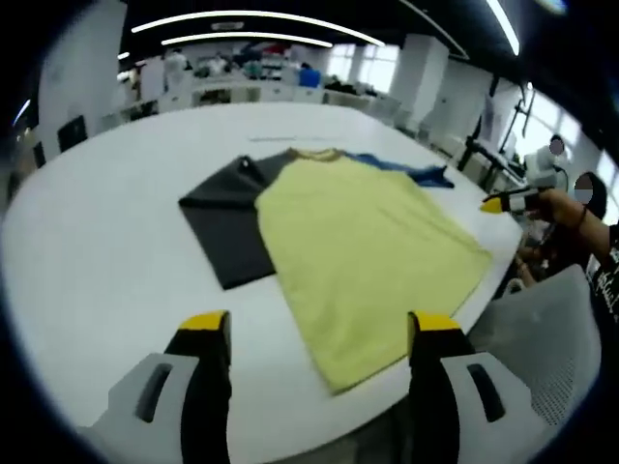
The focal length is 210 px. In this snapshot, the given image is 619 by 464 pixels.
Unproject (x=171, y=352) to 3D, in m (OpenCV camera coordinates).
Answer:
(-0.063, 0.054, 0.059)

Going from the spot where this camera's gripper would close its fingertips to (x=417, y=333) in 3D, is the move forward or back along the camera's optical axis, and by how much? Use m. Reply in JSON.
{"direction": "back", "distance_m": 0.039}

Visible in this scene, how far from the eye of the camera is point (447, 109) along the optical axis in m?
3.496

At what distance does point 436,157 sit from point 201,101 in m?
4.750

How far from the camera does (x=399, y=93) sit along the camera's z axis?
3553mm

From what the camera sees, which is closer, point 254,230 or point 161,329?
point 161,329

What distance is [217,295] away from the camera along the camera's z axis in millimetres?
179

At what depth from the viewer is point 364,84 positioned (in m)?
3.489

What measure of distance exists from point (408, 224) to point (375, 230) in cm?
7.2

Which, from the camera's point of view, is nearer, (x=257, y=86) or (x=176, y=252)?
(x=176, y=252)

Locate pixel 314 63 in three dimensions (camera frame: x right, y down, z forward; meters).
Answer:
(-0.086, -4.857, 4.645)

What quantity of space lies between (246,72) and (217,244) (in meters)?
5.837

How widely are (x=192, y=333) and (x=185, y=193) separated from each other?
0.281 meters

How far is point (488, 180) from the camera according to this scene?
135.6 centimetres

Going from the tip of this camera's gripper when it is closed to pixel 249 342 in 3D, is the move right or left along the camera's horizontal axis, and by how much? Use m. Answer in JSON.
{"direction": "left", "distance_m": 0.057}

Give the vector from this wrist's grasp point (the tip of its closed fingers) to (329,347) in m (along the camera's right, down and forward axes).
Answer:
(0.013, 0.057, 0.038)

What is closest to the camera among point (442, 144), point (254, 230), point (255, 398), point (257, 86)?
point (255, 398)

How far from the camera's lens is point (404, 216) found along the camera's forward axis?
13.18 inches

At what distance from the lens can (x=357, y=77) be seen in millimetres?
4600

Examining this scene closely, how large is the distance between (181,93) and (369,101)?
2.376m

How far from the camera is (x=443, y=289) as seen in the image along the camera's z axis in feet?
0.745

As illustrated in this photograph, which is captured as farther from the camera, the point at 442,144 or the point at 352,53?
the point at 352,53

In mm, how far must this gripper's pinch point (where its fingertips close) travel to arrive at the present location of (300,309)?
71

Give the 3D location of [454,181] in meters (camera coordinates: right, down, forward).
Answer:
(0.448, -0.153, 0.557)

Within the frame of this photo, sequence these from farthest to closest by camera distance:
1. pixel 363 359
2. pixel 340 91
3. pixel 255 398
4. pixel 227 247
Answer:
pixel 340 91, pixel 227 247, pixel 363 359, pixel 255 398

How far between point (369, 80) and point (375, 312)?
5.959 m

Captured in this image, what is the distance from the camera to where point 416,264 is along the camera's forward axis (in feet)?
0.831
